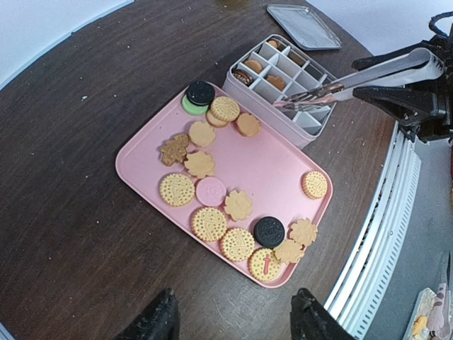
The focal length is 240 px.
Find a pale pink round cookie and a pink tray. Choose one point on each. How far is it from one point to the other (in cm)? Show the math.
Pale pink round cookie: pixel (211, 190), depth ≈ 33.6 cm
Pink tray: pixel (263, 166), depth ≈ 37.7 cm
Difference in the image plane ≈ 8.8 cm
Depth difference = 37.7 - 33.6 = 4.1 cm
Distance = sqrt(difference in the image plane^2 + depth difference^2) = sqrt(8.8^2 + 4.1^2) = 9.7 cm
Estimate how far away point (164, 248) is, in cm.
30.3
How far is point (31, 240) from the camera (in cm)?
24.8
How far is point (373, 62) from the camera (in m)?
0.19
